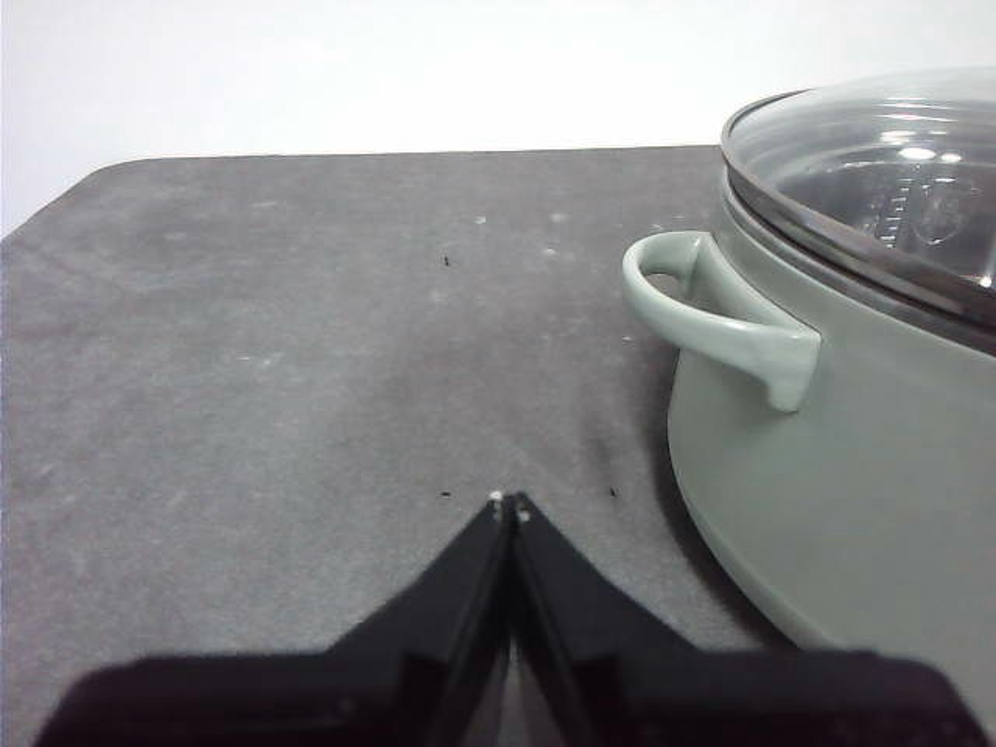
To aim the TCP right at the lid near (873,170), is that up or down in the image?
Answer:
up
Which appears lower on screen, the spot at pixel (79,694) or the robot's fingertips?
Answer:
the spot at pixel (79,694)
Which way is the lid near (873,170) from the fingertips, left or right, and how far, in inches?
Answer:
right: 6.0
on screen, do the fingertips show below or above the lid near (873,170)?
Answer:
below
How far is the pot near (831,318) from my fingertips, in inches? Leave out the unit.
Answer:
4.0
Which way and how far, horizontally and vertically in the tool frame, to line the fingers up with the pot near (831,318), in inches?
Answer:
right: 3.2 / up: 0.9
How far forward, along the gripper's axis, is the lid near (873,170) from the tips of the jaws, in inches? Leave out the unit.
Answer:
7.6
